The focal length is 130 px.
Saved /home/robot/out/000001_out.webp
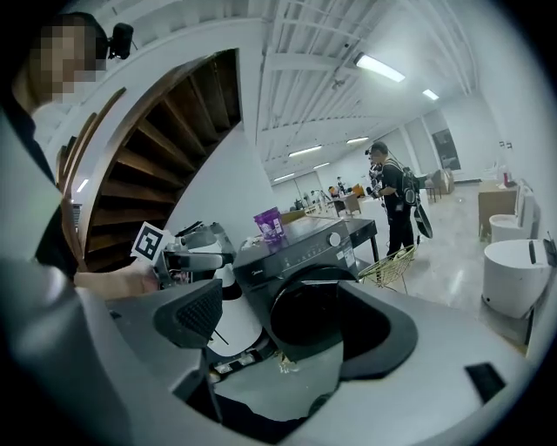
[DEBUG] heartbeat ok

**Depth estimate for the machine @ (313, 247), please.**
That's 578 mm.

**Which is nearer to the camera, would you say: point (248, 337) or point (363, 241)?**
It's point (248, 337).

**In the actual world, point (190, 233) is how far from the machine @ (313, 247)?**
approx 751 mm

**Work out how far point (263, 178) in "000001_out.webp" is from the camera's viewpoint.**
Somewhere near 1927 mm.

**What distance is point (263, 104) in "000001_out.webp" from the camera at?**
About 1617 mm from the camera.

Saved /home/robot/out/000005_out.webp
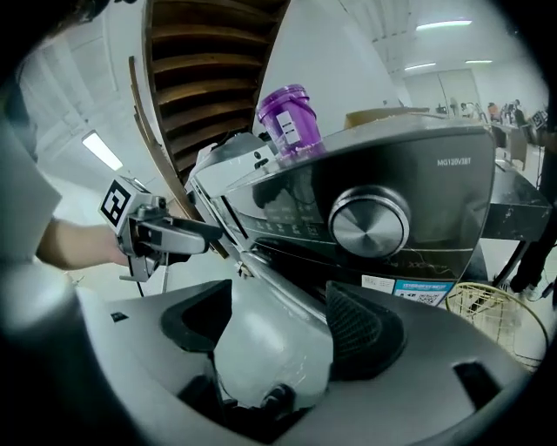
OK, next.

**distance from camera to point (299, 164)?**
The depth is 113 mm.

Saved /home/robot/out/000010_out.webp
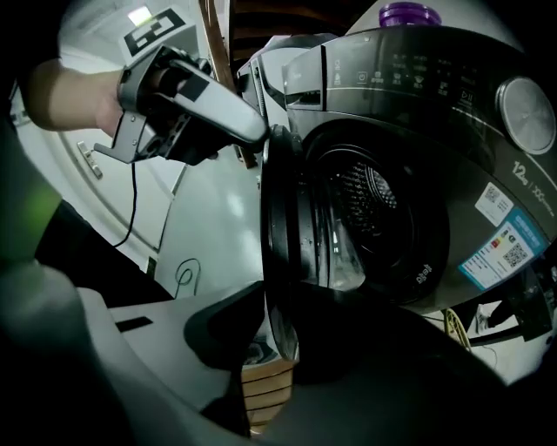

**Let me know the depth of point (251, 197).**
Roughly 1316 mm from the viewpoint.

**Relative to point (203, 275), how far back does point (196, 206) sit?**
Just about 548 mm.

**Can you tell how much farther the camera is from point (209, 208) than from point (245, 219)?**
170 mm behind.

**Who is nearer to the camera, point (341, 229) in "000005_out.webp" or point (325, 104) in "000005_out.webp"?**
Point (341, 229) in "000005_out.webp" is the nearer one.

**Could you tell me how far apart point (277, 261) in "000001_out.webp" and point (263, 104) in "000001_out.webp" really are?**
2241 mm or so.

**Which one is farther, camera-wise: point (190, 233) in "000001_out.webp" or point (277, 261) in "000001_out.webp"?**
My answer is point (190, 233) in "000001_out.webp".

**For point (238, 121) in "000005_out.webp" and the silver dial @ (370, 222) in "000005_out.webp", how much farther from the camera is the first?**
1416 mm, approximately.

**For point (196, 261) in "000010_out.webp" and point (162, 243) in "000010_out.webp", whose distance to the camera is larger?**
That would be point (162, 243) in "000010_out.webp".

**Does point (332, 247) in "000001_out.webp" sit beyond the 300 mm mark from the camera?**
Yes

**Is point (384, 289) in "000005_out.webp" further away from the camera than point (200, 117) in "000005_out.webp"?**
No

